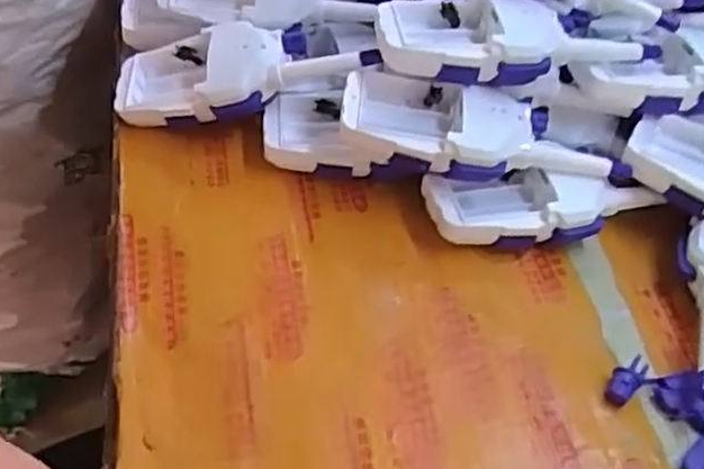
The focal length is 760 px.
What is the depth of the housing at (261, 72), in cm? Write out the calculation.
Edges: (114, 106), (373, 31)
True size ≈ 16.9 cm
Apparent size = √((373 - 114)² + (106 - 31)²) = 270 px
Depth = focal length · true size / apparent size = 760 · 16.9 / 270 = 47.6 cm
